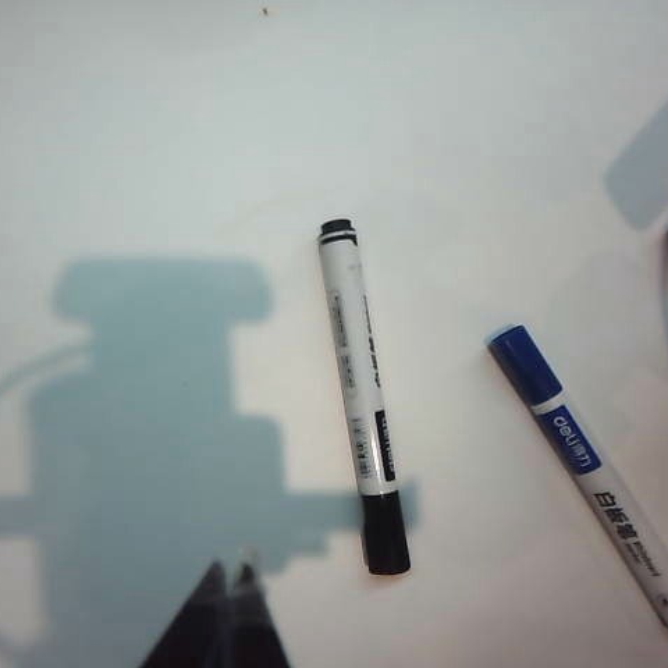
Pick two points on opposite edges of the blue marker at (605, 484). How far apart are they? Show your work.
True span: about 1.5 cm
Endpoints: (586, 497), (618, 477)
Span in the image = sqrt((618 - 586)^2 + (497 - 477)^2) = 38 px
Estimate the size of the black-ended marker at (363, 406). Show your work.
True span: about 14.4 cm
Endpoints: (334, 220), (389, 573)
Span in the image = sqrt((389 - 334)^2 + (573 - 220)^2) = 357 px
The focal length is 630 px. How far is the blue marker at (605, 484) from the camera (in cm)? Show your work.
Distance from the camera = focal length * true span / span in the image = 630 * 1.5 / 38 = 24.9 cm
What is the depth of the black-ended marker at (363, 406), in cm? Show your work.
Distance from the camera = focal length * true span / span in the image = 630 * 14.4 / 357 = 25.4 cm
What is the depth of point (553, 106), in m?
0.284
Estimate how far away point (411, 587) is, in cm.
26.1
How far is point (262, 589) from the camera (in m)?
0.259
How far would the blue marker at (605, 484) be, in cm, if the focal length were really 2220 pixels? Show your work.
Distance from the camera = focal length * true span / span in the image = 2220 * 1.5 / 38 = 87.6 cm
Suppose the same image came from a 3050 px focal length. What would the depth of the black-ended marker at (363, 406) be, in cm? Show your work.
Distance from the camera = focal length * true span / span in the image = 3050 * 14.4 / 357 = 123.0 cm
